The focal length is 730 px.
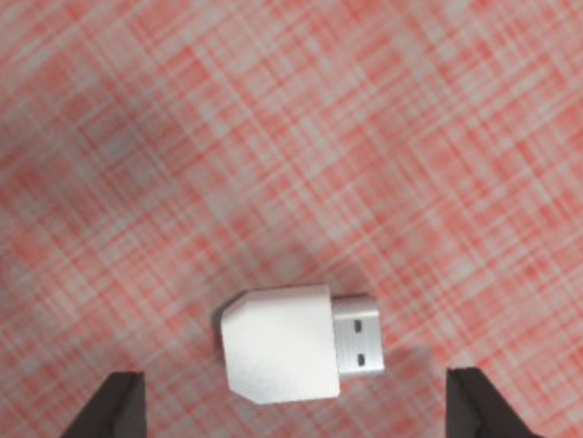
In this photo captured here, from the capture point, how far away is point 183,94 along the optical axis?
162 mm

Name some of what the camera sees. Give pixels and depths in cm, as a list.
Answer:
- plug (299, 343): 16.1 cm

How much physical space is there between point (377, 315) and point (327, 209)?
2.6 centimetres

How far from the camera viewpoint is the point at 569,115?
6.35 inches

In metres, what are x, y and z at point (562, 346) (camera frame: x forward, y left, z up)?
(0.173, -0.064, -0.030)

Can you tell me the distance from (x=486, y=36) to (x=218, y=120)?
6.2 cm

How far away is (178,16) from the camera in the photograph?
158 millimetres

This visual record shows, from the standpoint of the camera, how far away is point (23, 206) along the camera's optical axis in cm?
16.8

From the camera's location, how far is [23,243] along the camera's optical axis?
169 mm

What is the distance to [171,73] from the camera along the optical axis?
161 mm

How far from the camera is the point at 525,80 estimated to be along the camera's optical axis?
160 mm

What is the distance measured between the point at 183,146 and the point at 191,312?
0.129 ft

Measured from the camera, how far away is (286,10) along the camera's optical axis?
15.7cm

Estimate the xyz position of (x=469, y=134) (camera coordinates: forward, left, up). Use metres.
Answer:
(0.163, -0.040, 0.019)
